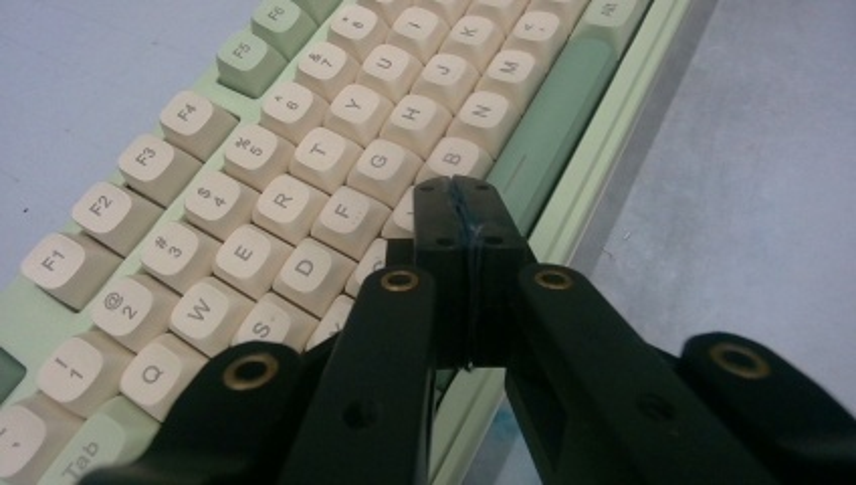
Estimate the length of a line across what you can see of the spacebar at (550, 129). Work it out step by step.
True size: about 1.8 cm
Endpoints: (524, 115), (577, 144)
Apparent size = sqrt((577 - 524)^2 + (144 - 115)^2) = 60 px
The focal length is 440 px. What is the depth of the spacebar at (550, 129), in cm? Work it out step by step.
Depth = focal length * true size / apparent size = 440 * 1.8 / 60 = 13.2 cm
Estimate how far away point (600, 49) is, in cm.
13.6
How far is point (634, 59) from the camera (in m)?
0.141
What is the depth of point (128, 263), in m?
0.129
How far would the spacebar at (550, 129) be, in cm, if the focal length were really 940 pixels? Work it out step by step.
Depth = focal length * true size / apparent size = 940 * 1.8 / 60 = 28.2 cm
